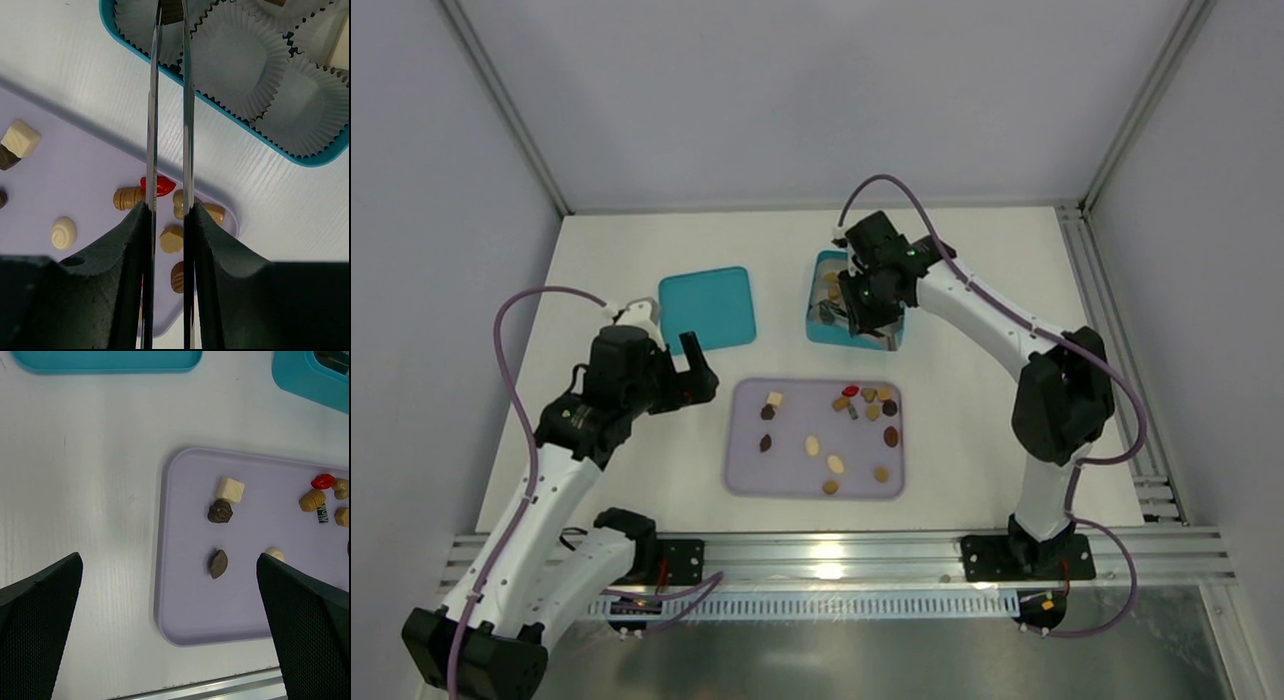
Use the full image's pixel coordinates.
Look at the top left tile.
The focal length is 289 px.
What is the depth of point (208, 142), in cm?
25.5
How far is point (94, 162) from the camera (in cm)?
27.6
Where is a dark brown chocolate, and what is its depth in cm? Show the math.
Position in the image: (173, 8)
Endpoints: (161, 10), (182, 9)
Apparent size = √((182 − 161)² + (10 − 9)²) = 21 px
Physical size ≈ 1.3 cm
Depth = focal length × physical size / apparent size = 289 × 1.3 / 21 = 17.9 cm
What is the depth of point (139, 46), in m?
0.203
